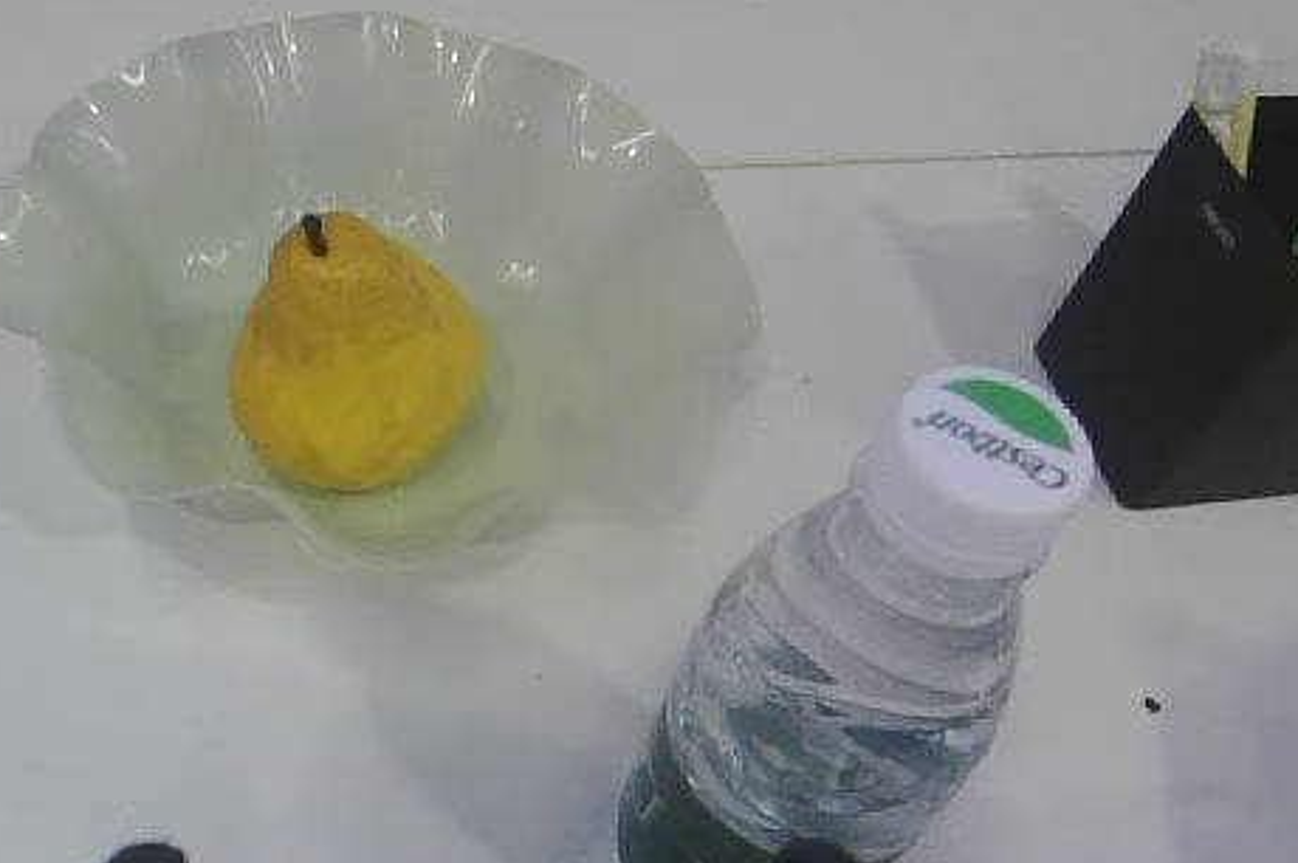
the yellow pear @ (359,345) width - 6.7 cm
